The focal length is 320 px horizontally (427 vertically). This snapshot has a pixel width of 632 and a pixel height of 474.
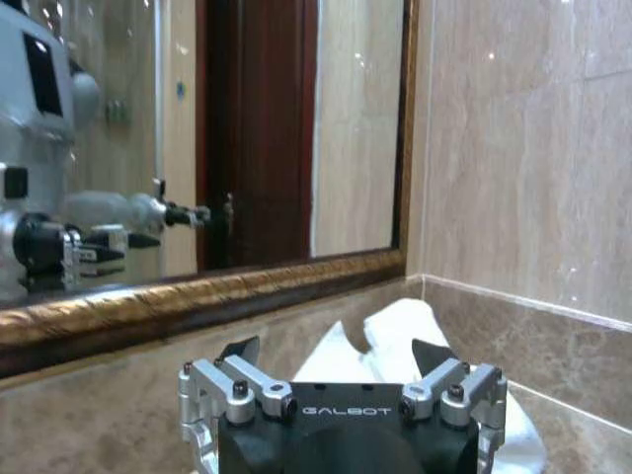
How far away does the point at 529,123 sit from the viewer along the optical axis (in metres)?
0.568

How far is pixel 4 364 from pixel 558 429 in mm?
652

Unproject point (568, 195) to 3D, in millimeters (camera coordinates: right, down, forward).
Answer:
(406, -53, 530)

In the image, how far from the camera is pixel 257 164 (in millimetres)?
1072

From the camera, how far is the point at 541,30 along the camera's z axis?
0.555 m

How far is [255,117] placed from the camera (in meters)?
1.089

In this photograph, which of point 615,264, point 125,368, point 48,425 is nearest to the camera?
point 48,425

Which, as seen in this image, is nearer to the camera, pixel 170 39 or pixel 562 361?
pixel 562 361

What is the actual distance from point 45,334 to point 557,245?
677 millimetres

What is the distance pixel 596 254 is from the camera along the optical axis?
50.4cm

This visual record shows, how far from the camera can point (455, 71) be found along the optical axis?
0.657m

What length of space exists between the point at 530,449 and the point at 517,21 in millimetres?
530

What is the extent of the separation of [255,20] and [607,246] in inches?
41.94

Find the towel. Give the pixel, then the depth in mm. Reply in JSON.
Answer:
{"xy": [395, 342], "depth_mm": 478}

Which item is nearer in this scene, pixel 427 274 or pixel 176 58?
pixel 427 274

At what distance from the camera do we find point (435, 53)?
2.242ft

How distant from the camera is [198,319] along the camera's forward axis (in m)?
0.342

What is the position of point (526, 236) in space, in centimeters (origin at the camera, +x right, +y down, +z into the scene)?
(36.3, -0.2, 56.9)
